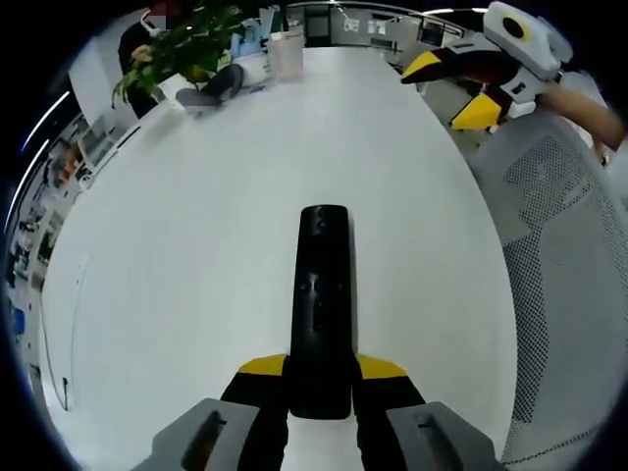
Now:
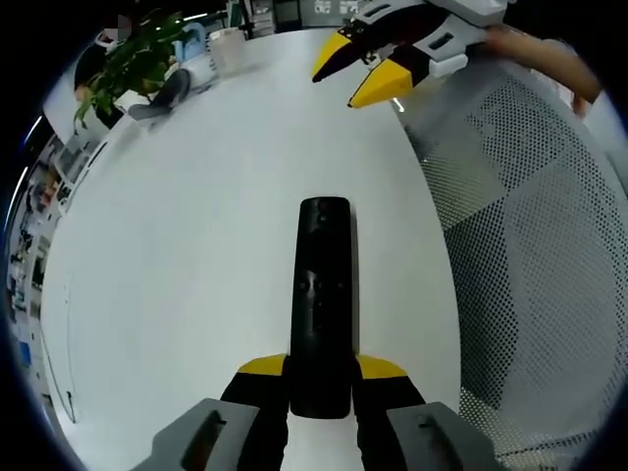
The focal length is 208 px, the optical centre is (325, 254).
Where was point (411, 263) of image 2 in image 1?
[484, 277]
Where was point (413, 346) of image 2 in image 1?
[487, 348]
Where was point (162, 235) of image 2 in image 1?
[227, 223]
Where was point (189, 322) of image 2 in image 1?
[267, 325]
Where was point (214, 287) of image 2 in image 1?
hidden
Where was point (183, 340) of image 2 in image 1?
[256, 346]
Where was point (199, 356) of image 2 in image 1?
hidden
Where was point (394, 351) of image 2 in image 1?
[475, 352]
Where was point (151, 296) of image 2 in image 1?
[208, 291]
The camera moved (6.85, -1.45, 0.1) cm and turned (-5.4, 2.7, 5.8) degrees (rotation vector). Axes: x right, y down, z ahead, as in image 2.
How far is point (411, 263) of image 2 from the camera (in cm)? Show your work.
In image 1: (484, 277)
Lens distortion: too large to triangulate
Depth by eye ≈ 14.9 cm
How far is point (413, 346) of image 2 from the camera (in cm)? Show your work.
In image 1: (487, 348)
Lens distortion: too large to triangulate
Depth by eye ≈ 12.7 cm
